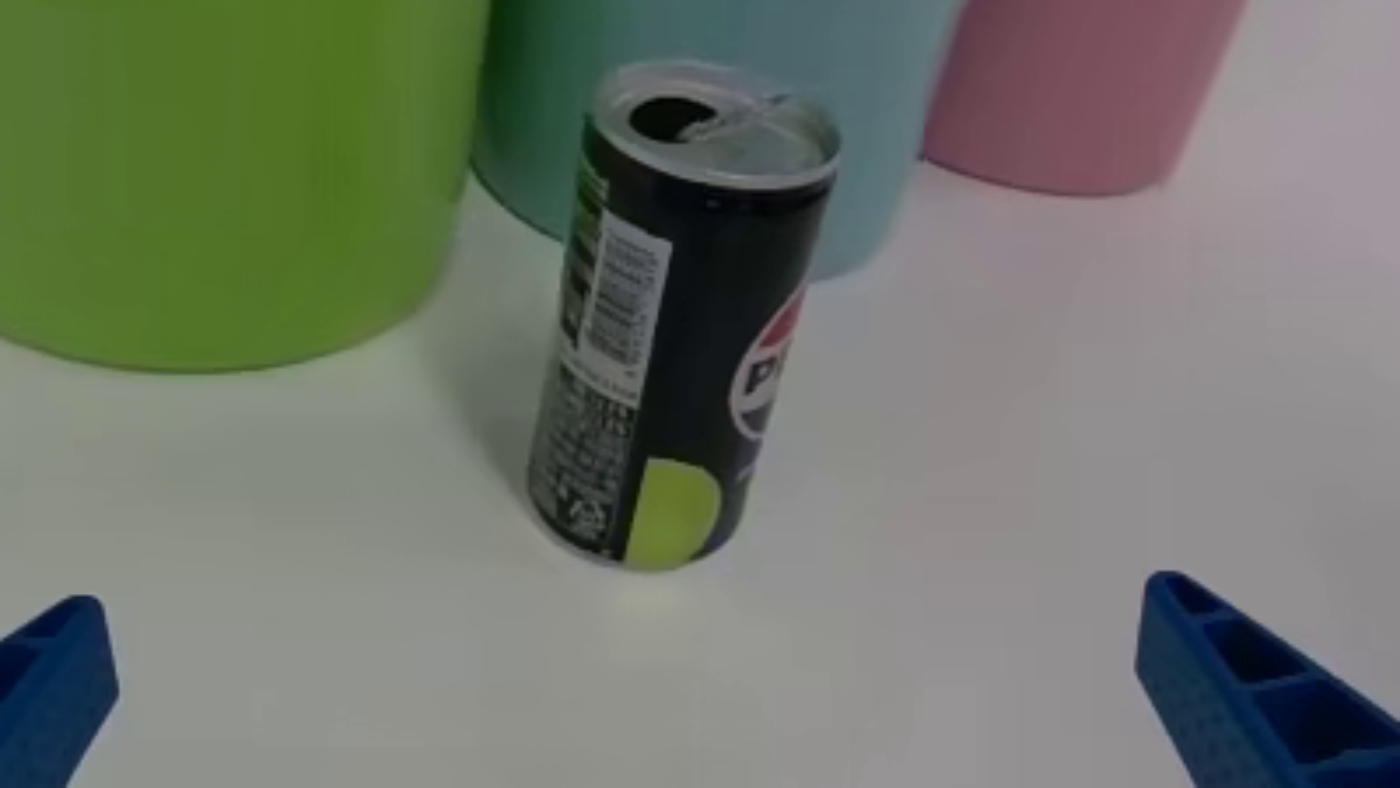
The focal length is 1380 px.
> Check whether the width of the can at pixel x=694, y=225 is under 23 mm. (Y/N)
N
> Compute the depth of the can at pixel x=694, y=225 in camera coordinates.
~26.2 cm
